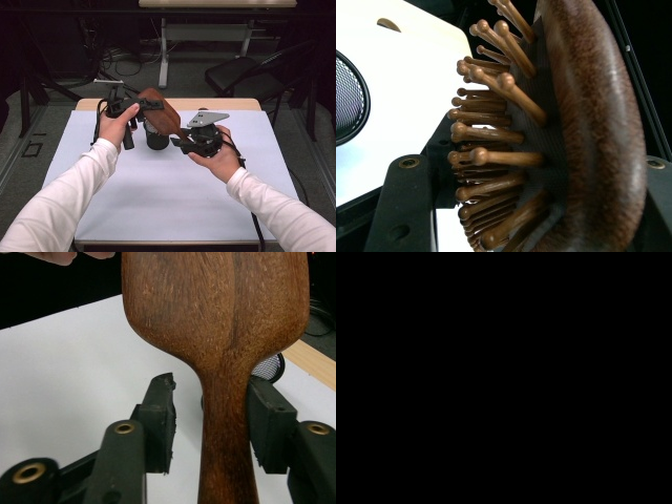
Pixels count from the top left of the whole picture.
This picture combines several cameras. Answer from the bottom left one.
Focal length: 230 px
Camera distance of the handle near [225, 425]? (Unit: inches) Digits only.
3.2
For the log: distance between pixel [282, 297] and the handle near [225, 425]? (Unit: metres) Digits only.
0.050
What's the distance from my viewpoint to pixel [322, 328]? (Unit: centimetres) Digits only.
148.2
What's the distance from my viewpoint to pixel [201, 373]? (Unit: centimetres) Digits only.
8.5
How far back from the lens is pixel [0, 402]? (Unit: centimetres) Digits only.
33.7
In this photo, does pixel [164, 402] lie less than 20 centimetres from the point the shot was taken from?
yes
